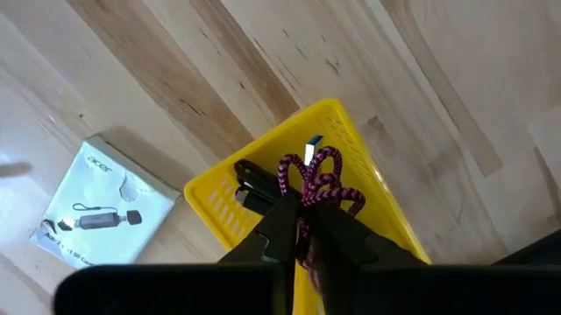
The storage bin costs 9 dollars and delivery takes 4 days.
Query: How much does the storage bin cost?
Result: The storage bin costs 9 dollars.
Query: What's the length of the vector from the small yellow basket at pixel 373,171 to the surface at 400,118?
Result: About 73 millimeters
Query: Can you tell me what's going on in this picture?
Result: A dark gripper is over a yellow bin holding a purple patterned cord and some black items, with a white box beside it on a wooden surface.
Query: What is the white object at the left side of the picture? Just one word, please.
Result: Box
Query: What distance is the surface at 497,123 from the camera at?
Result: About 222 millimeters
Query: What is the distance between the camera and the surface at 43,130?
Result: About 234 millimeters
